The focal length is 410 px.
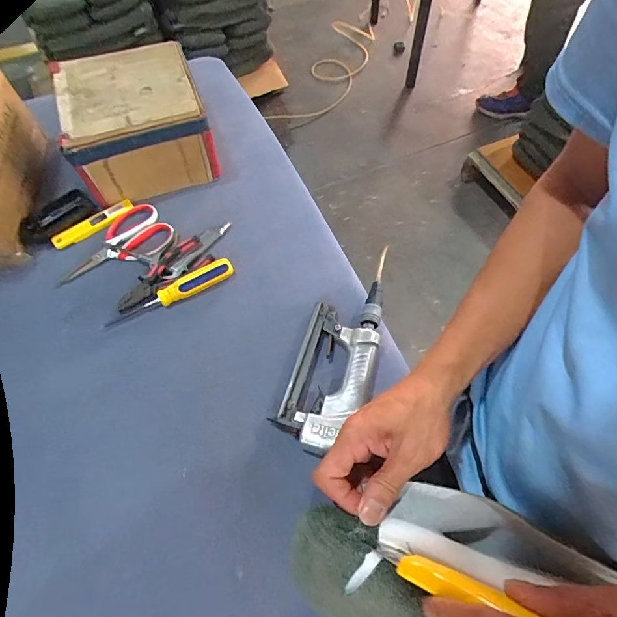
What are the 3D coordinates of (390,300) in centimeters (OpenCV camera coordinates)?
(29.4, -2.9, 144.7)

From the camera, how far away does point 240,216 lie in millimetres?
680

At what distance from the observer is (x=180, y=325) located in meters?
0.573

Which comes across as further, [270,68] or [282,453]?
[270,68]

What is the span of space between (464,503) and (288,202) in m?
0.546

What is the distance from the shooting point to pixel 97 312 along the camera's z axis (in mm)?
598

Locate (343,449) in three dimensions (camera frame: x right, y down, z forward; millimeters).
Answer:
(27, 107, 307)

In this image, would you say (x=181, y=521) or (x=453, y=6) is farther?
(x=453, y=6)

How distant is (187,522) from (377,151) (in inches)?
67.44

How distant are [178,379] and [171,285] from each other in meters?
0.138

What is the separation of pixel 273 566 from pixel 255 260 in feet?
1.349

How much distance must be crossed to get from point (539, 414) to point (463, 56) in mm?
2444

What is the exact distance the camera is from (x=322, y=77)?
2.238m

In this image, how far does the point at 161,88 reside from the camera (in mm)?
650

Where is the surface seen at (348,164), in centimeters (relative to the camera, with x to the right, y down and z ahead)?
(17.4, -62.8, 176.8)

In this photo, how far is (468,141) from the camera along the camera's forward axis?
178.4 cm

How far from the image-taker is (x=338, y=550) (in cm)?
29.1

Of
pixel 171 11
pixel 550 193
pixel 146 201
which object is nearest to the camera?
pixel 550 193

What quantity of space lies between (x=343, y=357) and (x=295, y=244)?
0.216 metres

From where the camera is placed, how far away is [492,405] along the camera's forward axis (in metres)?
0.359

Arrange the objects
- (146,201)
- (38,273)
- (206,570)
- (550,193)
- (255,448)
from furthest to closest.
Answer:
(146,201) → (38,273) → (255,448) → (206,570) → (550,193)

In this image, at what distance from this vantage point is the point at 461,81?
216.8 cm

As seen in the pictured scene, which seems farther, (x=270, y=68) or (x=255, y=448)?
(x=270, y=68)
